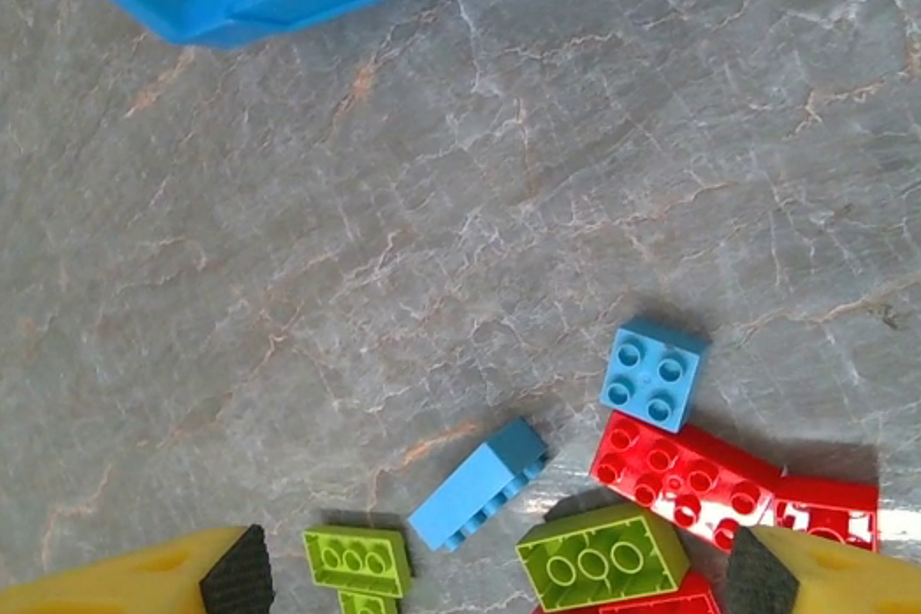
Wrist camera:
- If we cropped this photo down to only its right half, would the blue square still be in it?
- Yes.
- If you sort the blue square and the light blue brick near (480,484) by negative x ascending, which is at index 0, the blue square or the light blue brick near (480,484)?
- The blue square.
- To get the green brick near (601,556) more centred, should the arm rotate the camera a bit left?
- No.
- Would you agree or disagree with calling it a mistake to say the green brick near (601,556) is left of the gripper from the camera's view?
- Agree.
